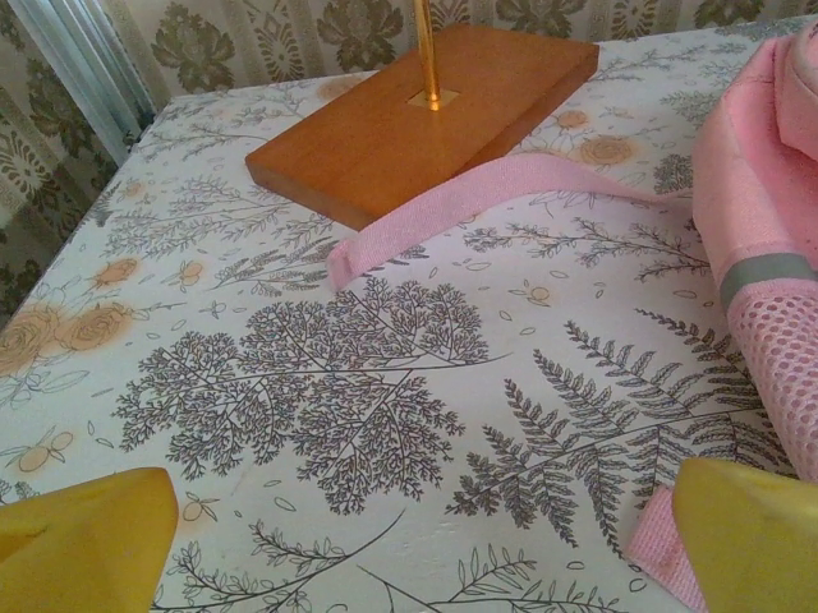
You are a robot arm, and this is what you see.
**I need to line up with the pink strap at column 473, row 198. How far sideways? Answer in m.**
Estimate: 0.028 meters to the right.

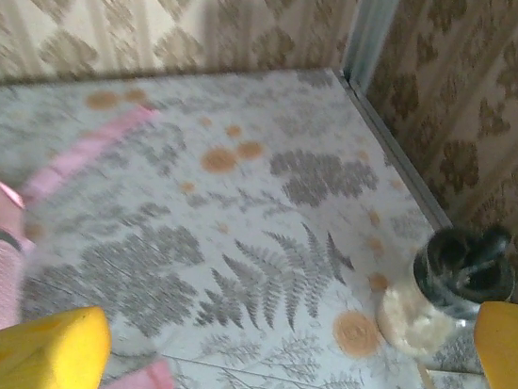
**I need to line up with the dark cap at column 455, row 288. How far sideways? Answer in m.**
Estimate: 0.108 meters to the right.

